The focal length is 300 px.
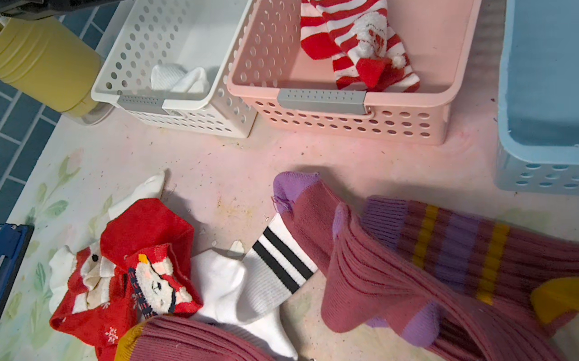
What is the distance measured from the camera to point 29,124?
1.996ft

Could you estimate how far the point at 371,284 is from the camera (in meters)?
0.17

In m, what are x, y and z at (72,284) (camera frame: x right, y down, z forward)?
(-0.234, 0.106, 0.329)

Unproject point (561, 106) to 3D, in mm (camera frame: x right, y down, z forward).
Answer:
(231, -58, 256)

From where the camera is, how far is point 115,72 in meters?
0.43

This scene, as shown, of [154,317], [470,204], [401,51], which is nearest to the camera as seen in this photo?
[470,204]

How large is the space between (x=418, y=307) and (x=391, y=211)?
9.5 centimetres

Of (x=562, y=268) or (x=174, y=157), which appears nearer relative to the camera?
(x=562, y=268)

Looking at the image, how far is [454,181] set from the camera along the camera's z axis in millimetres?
272

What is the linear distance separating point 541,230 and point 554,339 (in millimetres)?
75

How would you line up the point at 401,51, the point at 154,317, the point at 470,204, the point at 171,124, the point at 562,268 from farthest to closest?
the point at 171,124, the point at 401,51, the point at 154,317, the point at 470,204, the point at 562,268

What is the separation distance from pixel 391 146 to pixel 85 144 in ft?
1.67

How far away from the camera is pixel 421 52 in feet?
1.09

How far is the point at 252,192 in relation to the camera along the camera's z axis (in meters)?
0.36

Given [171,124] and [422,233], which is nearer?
[422,233]

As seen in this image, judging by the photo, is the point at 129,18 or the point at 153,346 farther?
the point at 129,18

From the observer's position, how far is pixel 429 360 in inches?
9.03

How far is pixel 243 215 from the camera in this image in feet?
1.16

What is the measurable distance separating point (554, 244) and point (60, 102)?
0.63m

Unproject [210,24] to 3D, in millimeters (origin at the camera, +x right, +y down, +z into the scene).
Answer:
(-124, -229, 505)

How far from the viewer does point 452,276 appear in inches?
9.32

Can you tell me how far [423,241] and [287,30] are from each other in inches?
10.94

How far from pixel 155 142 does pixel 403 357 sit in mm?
414
